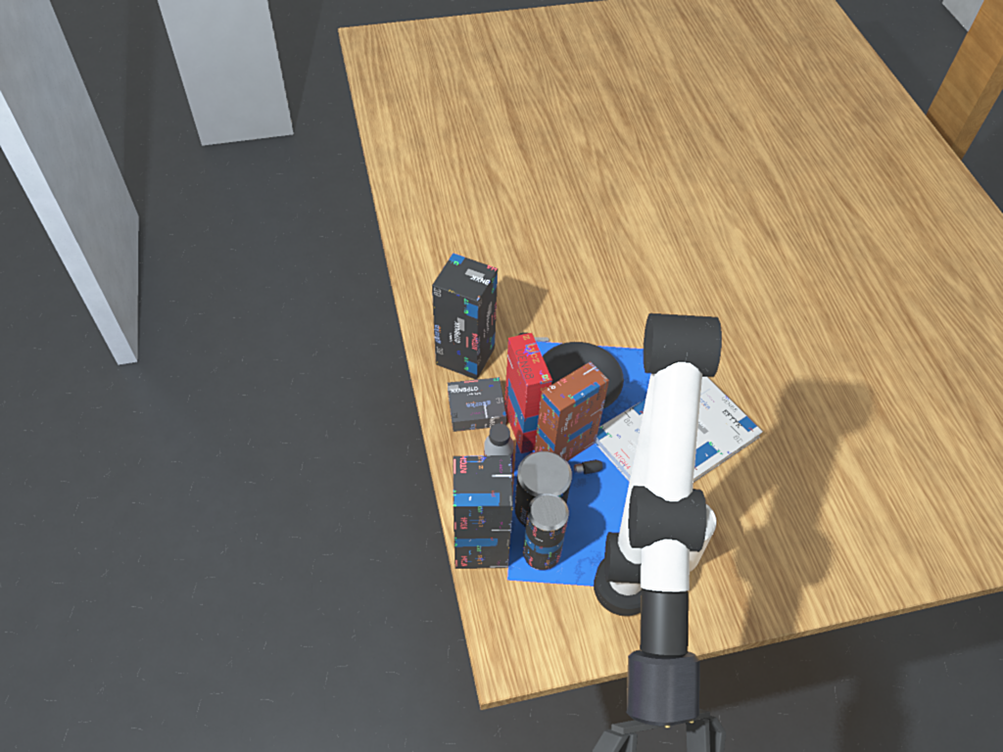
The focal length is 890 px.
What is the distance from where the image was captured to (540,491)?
3.911 ft

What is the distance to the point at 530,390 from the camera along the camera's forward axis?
1.217 meters

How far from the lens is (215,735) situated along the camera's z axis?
1742 mm

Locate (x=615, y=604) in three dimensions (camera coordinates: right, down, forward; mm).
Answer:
(152, 304, 1184)

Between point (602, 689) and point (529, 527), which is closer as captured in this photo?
point (529, 527)

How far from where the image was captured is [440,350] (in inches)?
55.47

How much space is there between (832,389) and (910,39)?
2.336 meters

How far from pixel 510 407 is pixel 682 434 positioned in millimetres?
485

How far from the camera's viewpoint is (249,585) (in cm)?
192.4

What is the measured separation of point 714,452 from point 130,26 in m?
2.731

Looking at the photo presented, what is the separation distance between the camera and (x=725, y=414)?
4.543ft

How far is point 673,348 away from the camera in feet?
2.918

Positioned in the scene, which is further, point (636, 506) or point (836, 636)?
point (836, 636)

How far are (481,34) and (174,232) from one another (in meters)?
1.097

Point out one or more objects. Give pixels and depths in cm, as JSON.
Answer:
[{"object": "box", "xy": [482, 510], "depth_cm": 110.1}]

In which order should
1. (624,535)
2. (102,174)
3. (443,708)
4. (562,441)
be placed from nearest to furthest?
(624,535), (562,441), (443,708), (102,174)

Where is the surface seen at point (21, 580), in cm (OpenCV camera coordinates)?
(-103.5, 44.0, 191.5)

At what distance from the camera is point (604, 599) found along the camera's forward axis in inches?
46.91
